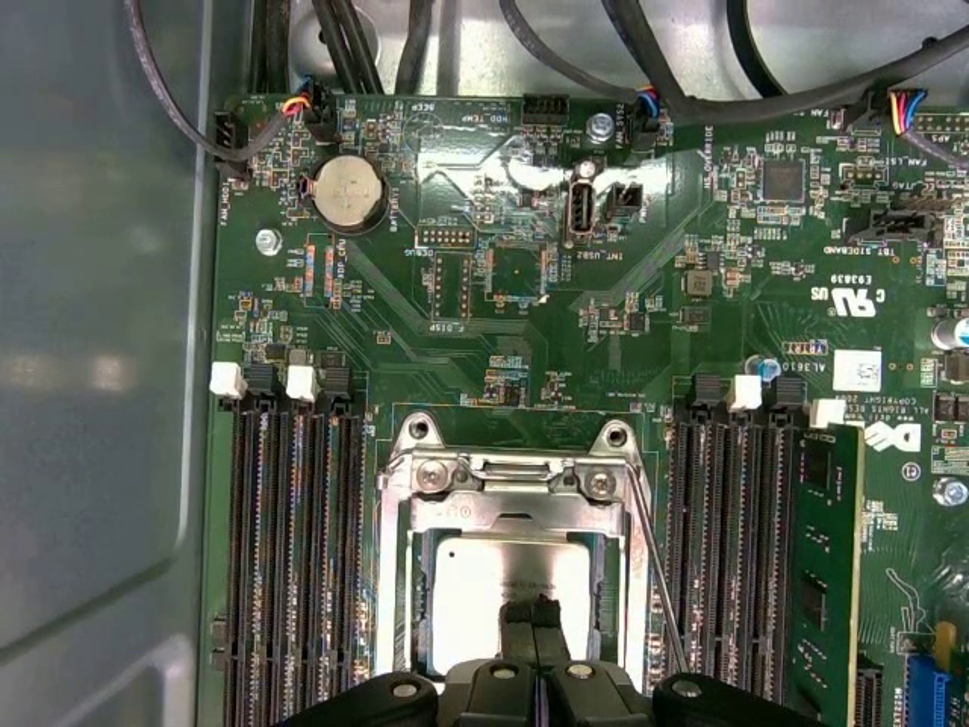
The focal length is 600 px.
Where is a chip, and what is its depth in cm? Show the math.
Location: (782, 185)
Opposite edges: (762, 181), (803, 181)
Apparent span = 803 − 762 = 41 px
Physical span ≈ 1.1 cm
Distance from the camera = focal length × physical span ÷ apparent span = 600 × 1.1 ÷ 41 = 16.1 cm
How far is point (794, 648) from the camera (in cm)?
15.9
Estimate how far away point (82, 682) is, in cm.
13.0
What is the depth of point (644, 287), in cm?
16.9
